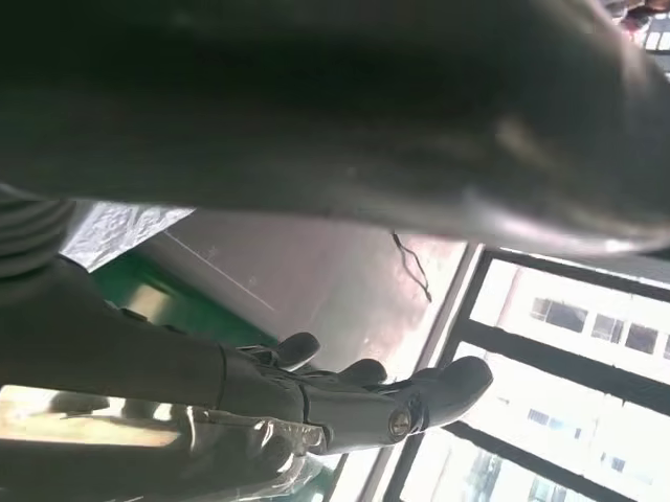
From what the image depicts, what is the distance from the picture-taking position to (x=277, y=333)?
15.48 inches

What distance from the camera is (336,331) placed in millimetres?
529

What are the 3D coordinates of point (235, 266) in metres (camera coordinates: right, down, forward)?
(-0.071, 0.011, 0.330)

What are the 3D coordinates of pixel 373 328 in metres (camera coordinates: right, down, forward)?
(0.052, 0.105, 0.605)

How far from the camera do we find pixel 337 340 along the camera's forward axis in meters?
0.54

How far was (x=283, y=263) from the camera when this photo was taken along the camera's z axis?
374 millimetres

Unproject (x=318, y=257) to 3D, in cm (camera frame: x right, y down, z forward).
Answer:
(-1.4, 0.6, 41.2)

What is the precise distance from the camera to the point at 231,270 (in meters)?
0.33

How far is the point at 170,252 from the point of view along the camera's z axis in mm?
286

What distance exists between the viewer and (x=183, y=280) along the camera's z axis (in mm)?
305

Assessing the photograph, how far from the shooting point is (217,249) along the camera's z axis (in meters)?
0.31

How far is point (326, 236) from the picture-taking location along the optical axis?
41.2 centimetres
